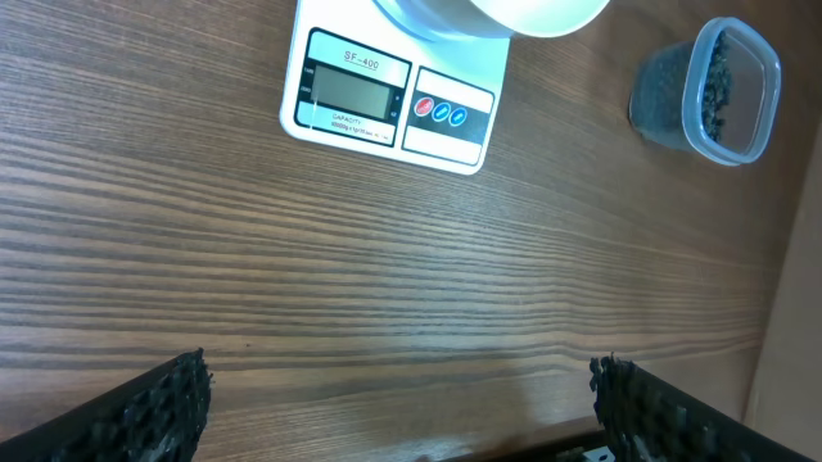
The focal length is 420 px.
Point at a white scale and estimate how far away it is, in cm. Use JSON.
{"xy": [392, 91], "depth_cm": 26.4}
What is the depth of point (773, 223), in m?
0.67
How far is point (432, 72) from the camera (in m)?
0.27
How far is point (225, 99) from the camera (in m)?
0.23
